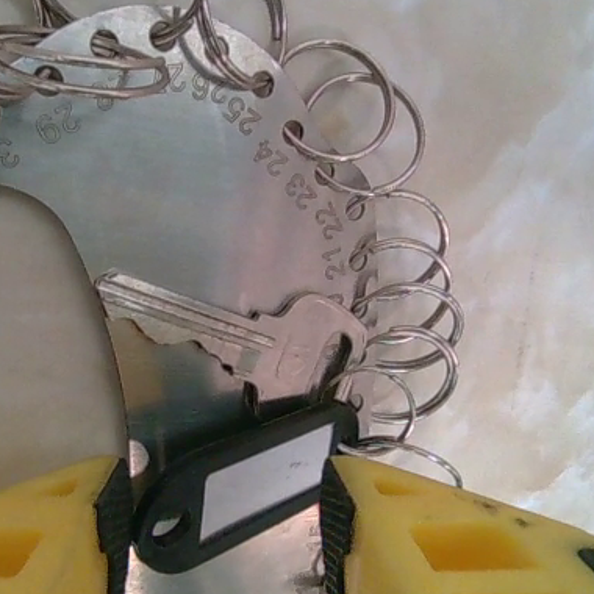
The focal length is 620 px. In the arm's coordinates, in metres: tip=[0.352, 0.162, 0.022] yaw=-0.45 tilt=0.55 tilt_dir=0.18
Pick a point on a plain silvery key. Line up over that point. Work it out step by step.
Plain silvery key: at (280, 354)
Going straight down, the gripper lands at: (203, 462)
Error right in the picture: about 0.020 m
Error up in the picture: about 0.014 m
Picture right, in the arm's axes = (cos(yaw), sin(yaw)) = (cos(-0.45), sin(-0.45)) = (0.900, -0.435)
Picture up, in the arm's axes = (-sin(yaw), cos(yaw)) = (0.435, 0.900)
Move = error right * picture right + error up * picture up = 0.020 * (0.900, -0.435) + 0.014 * (0.435, 0.900) = (0.024, 0.004) m
New position = tip + move = (0.352, 0.162) + (0.024, 0.004) = (0.376, 0.166) m
Distance to move = sqrt(0.024^2 + 0.004^2) = 0.024 m
Already lined up (within 0.02 m)? 0.024 >= 0.02, so no
